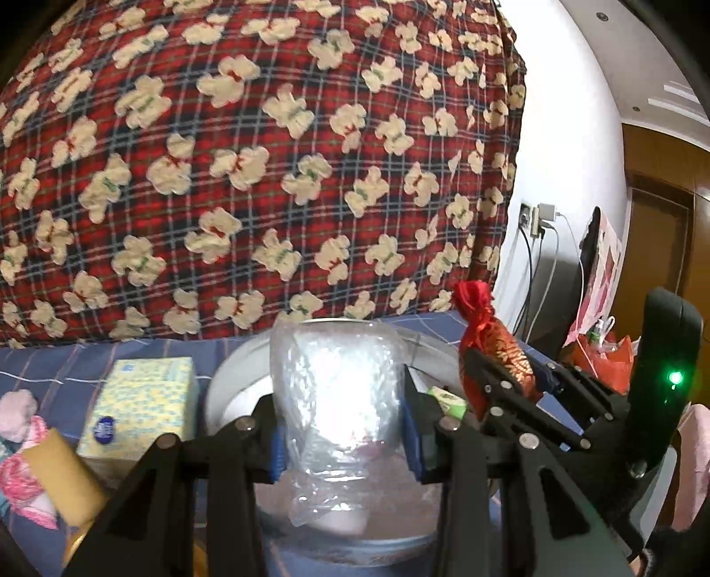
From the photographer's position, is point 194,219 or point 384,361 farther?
point 194,219

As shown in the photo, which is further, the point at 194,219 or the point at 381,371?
the point at 194,219

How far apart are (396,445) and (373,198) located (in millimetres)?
394

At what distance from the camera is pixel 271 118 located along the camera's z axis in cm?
28.3

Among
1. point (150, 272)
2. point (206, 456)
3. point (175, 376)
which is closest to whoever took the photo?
point (206, 456)

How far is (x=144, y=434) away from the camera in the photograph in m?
0.137

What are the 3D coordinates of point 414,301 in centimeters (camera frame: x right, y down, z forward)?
(13.7, -0.5, 54.1)

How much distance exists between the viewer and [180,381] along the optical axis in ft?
0.659

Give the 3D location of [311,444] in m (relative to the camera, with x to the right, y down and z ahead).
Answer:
(-0.012, 0.048, 0.083)

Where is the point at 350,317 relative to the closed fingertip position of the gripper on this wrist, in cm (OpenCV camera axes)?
(0.7, -1.0, 35.6)

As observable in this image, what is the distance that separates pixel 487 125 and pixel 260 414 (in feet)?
2.198

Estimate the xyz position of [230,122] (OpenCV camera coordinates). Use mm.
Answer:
(-144, -225, 259)

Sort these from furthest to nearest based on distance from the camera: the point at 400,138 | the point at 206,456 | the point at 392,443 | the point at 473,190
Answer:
1. the point at 473,190
2. the point at 400,138
3. the point at 392,443
4. the point at 206,456

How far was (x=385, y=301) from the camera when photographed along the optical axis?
505mm

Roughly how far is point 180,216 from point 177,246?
0.040 meters

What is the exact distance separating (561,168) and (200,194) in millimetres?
1095

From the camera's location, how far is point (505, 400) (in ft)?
0.405

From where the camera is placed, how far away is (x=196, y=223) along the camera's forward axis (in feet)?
0.973

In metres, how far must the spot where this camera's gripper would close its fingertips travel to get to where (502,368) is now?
0.103

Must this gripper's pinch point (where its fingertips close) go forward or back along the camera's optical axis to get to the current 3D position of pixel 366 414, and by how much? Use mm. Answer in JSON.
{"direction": "back", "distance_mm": 43}

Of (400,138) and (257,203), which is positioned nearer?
(257,203)

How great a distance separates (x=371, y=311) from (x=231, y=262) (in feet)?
0.870

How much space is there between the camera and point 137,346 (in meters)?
0.299

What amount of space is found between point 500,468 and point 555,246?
98.1 centimetres

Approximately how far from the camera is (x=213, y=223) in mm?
308

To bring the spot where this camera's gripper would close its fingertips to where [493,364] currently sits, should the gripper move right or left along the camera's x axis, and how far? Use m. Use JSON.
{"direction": "right", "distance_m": 0.094}

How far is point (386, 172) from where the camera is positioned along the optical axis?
1.324ft
